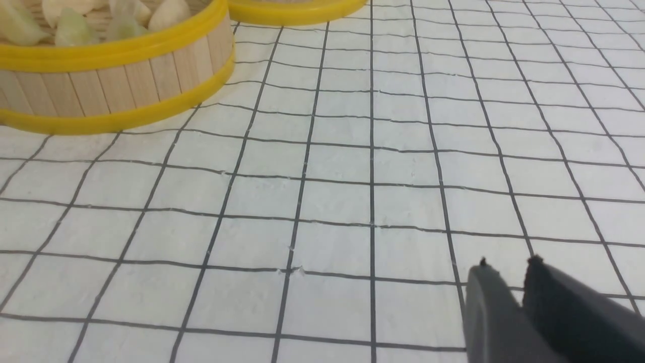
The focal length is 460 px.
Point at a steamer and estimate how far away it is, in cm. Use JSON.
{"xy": [116, 80], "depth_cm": 33.5}
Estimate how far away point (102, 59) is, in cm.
32.2
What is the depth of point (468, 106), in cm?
39.2
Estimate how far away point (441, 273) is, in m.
0.261
